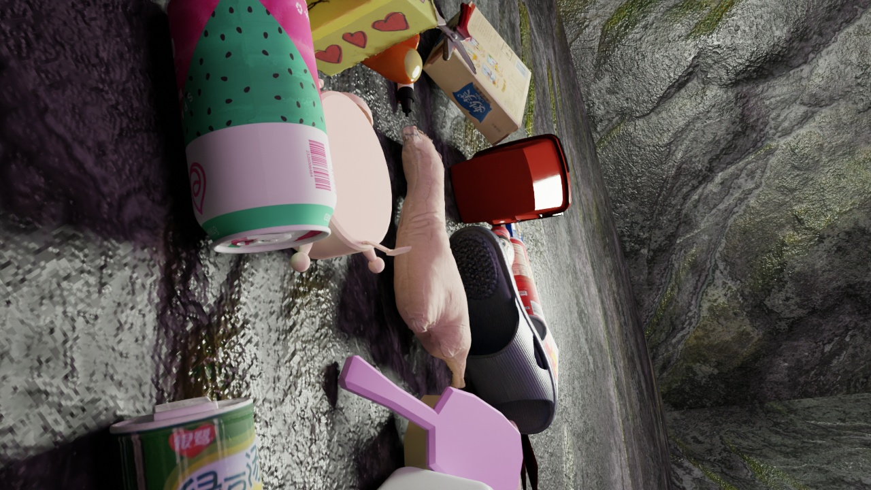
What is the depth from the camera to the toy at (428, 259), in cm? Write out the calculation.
Edges: (406, 126), (451, 386)
Actual span across the view: about 29.0 cm
Apparent span = sqrt((451 - 406)^2 + (386 - 126)^2) = 264 px
Focal length: about 620 px
Distance from the camera = focal length * actual span / apparent span = 620 * 29.0 / 264 = 68.1 cm
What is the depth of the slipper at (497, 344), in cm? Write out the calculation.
Edges: (497, 234), (521, 433)
Actual span across the view: about 24.0 cm
Apparent span = sqrt((521 - 497)^2 + (433 - 234)^2) = 200 px
Distance from the camera = focal length * actual span / apparent span = 620 * 24.0 / 200 = 74.4 cm
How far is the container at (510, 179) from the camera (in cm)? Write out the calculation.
Edges: (453, 193), (568, 169)
Actual span across the view: about 17.3 cm
Apparent span = sqrt((568 - 453)^2 + (193 - 169)^2) = 117 px
Distance from the camera = focal length * actual span / apparent span = 620 * 17.3 / 117 = 91.7 cm
